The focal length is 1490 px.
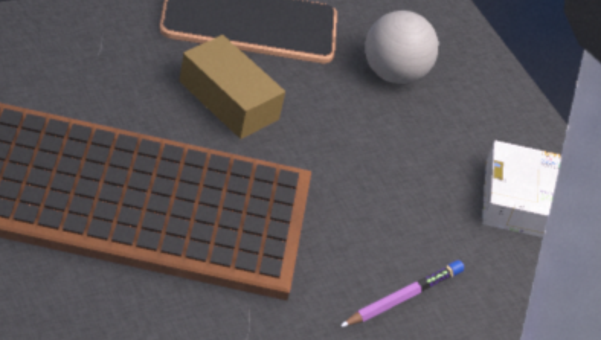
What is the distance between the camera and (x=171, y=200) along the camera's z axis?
3.797 ft

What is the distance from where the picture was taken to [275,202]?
117.4cm

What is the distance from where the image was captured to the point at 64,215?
3.699ft

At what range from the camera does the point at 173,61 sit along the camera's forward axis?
1.287 metres

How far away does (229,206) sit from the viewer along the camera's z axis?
115.9 centimetres

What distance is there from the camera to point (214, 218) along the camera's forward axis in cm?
114.8

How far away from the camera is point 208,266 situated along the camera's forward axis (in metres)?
1.118

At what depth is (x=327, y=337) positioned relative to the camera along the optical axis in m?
1.109
